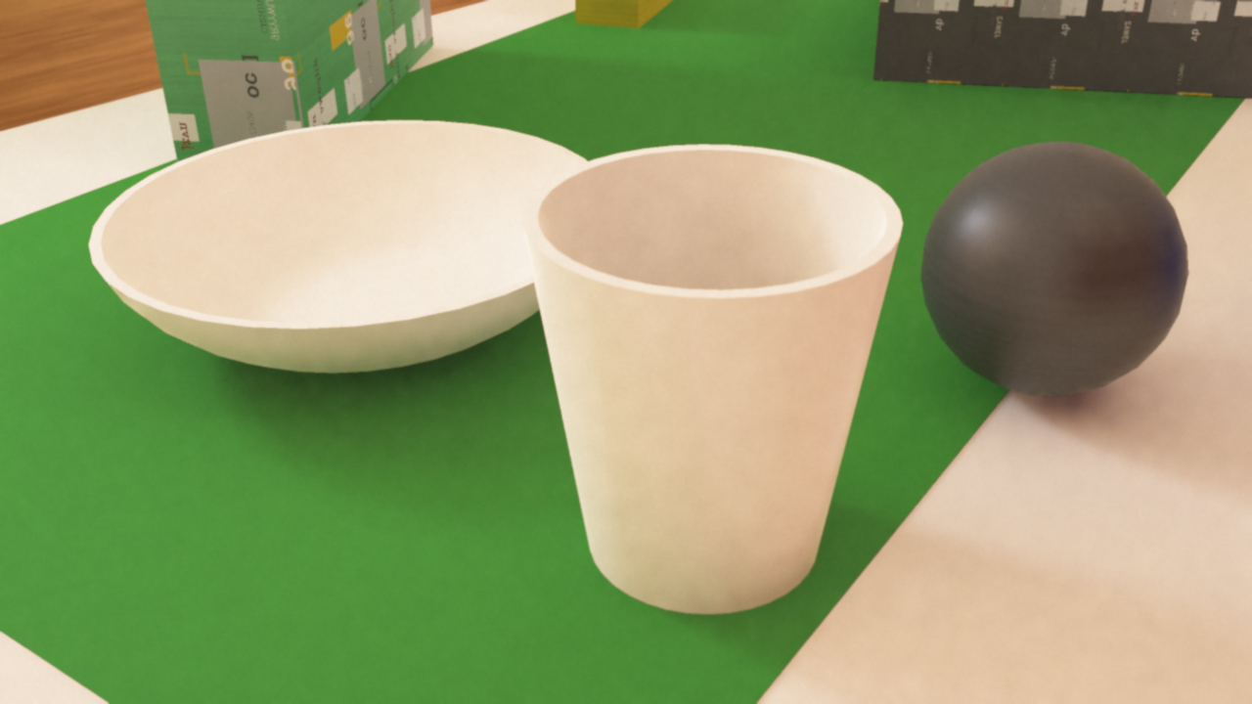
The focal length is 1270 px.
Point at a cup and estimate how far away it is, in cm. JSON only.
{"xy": [708, 374], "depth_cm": 23.0}
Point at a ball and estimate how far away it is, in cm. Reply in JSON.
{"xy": [1054, 269], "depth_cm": 30.3}
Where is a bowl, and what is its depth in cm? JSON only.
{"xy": [335, 243], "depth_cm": 42.2}
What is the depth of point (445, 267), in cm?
40.7
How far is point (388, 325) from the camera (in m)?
0.313
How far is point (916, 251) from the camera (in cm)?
42.3
